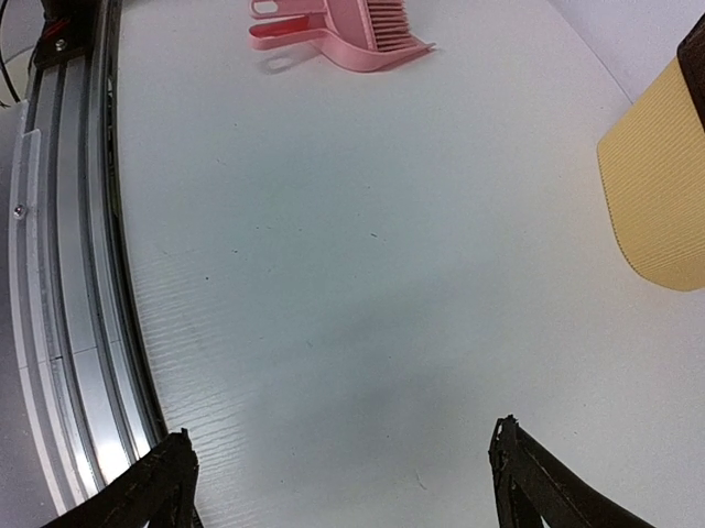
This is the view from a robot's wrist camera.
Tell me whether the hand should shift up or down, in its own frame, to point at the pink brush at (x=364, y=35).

up

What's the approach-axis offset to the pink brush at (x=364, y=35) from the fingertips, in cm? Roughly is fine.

roughly 33 cm

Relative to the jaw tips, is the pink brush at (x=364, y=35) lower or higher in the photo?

higher

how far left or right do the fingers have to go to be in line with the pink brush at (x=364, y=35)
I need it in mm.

right by 24 mm

